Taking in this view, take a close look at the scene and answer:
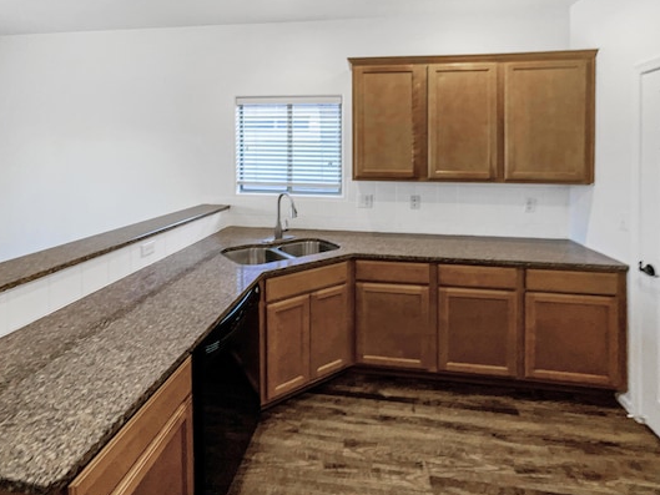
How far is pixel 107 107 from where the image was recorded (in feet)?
13.5

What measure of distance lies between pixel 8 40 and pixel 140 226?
2583 millimetres

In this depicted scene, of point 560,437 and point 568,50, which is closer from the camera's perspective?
point 560,437

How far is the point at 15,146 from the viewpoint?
13.9 ft

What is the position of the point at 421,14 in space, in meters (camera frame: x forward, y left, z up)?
(3.61, -0.67, 1.72)

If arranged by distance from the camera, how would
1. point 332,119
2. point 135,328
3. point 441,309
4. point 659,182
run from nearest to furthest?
point 135,328 < point 659,182 < point 441,309 < point 332,119

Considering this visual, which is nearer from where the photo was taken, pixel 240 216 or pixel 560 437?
pixel 560 437

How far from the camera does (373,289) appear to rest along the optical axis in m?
3.23

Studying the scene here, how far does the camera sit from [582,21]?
3.32 metres

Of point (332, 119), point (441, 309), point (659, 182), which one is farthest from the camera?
point (332, 119)

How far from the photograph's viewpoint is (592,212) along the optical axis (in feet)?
10.8

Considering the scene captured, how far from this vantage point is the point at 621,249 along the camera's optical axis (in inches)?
115

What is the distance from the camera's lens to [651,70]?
101 inches

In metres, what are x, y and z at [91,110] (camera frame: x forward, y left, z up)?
(4.13, 2.03, 1.17)

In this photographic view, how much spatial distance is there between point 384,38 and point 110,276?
8.71 ft

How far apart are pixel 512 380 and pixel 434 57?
2.23 m

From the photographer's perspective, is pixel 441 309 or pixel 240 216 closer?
pixel 441 309

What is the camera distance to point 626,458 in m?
2.41

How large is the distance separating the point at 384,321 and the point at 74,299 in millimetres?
1898

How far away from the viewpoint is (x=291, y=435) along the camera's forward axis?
2604 mm

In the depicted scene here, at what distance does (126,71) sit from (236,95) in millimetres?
971

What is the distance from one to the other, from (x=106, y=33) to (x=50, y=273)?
116 inches

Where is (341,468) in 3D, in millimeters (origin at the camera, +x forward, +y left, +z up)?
(2320, -54, -1063)
